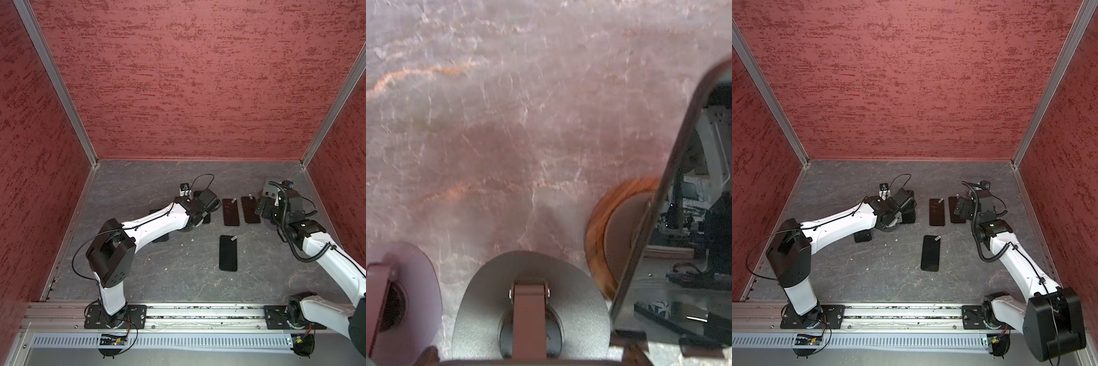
Distance to the point at (436, 224) exceeds distance to the point at (517, 318) by how much? (in cm) Tell me briefly.
The gap is 8.2 centimeters.
Check if the point at (661, 297) is closer to camera than the point at (490, 139). Answer yes or no.
Yes
Of the point at (675, 7) and the point at (470, 252), which one is farther from the camera? Tell me briefly.
My answer is the point at (675, 7).
